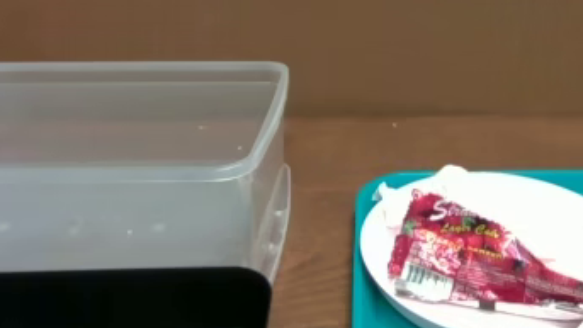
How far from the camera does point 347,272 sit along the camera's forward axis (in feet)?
1.241

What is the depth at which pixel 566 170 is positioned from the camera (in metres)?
0.437

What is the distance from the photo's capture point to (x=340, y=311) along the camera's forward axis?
0.344 m

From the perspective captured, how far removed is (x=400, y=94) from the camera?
1.966 feet

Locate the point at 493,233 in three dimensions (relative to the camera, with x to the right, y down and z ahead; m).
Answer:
(0.122, 0.042, 0.320)

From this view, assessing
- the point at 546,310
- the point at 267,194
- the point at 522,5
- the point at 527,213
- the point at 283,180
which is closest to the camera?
the point at 546,310

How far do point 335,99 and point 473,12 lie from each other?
0.170 metres

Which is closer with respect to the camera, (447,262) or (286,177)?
(447,262)

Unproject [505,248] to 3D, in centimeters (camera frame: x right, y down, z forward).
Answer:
(12.7, 5.0, 31.3)

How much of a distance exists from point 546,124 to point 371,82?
19.5 centimetres

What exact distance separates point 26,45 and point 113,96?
0.689 feet

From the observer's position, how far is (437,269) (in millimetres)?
329

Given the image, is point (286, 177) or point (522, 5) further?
point (522, 5)

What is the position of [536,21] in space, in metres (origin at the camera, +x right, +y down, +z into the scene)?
(0.251, -0.147, 0.545)

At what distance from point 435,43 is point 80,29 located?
36.6cm

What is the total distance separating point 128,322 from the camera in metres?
0.335

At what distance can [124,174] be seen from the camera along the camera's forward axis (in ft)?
0.996

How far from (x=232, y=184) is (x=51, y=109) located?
25.9 centimetres

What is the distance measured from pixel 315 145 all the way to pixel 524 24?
9.79 inches

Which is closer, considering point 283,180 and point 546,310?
point 546,310

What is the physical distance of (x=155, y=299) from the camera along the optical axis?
32.5 cm

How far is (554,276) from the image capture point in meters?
0.302

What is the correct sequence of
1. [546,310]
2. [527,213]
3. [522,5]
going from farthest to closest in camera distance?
[522,5] > [527,213] > [546,310]
